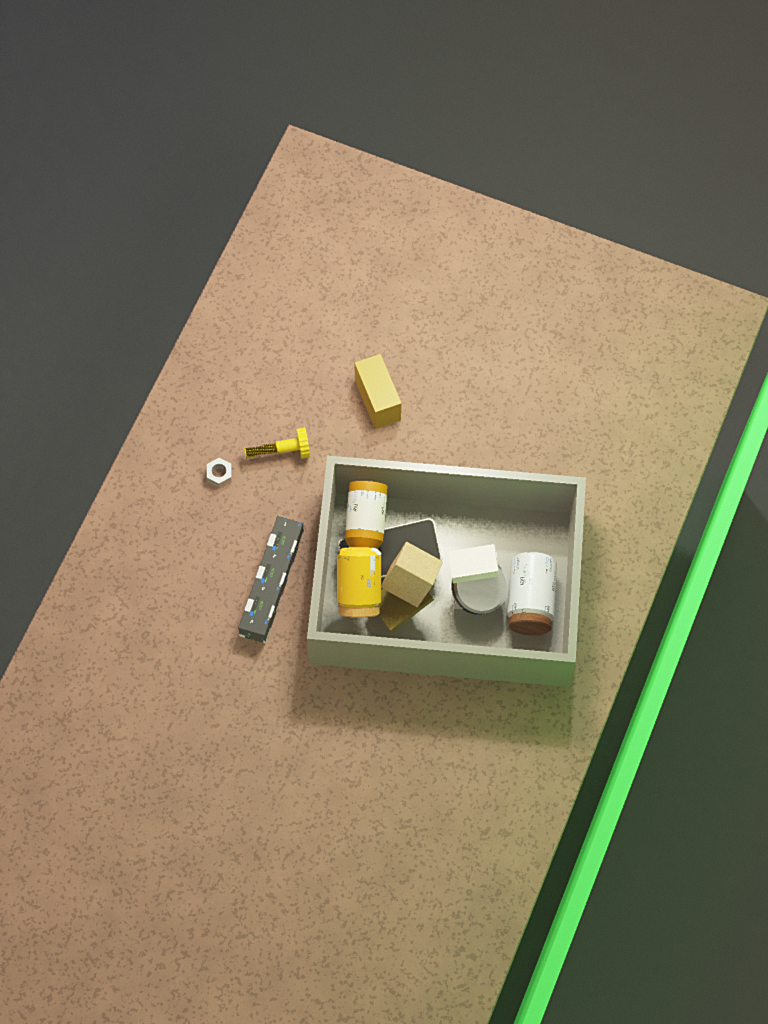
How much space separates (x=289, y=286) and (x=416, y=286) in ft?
0.70

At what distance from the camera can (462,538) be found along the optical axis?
315.4cm

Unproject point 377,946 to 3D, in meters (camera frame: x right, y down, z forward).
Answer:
(-0.009, 0.634, 2.908)

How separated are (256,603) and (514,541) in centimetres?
42.2

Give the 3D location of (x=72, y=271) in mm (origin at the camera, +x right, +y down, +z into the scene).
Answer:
(-650, -501, 4155)

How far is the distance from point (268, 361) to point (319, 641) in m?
0.54

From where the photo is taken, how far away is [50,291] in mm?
4137

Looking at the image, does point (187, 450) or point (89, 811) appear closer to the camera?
point (89, 811)

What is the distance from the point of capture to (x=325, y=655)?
3.03m

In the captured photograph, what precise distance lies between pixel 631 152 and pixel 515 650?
167.6 cm

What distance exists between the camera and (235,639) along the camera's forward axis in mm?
3089

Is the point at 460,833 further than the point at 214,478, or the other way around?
the point at 214,478

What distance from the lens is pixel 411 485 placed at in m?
3.13

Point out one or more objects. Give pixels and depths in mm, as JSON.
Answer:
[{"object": "bottle", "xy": [365, 514], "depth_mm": 3037}, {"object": "box", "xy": [271, 579], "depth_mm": 3087}]

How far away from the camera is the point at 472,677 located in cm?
306.3

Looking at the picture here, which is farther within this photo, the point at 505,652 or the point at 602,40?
the point at 602,40

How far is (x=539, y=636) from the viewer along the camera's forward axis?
10.144 feet

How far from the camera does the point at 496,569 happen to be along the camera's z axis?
9.884 feet
